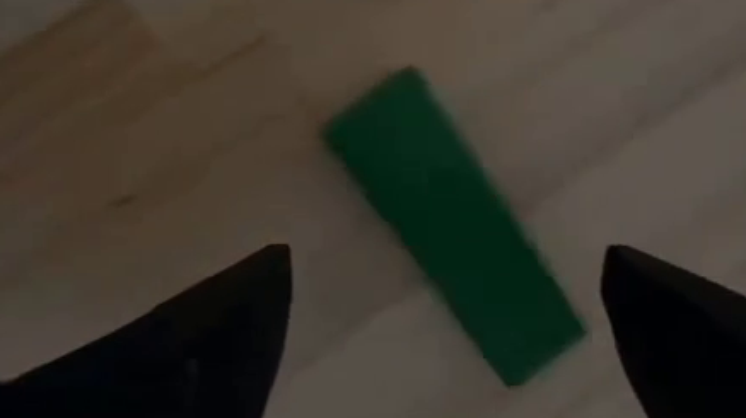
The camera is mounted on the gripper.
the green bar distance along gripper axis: 0.020 m
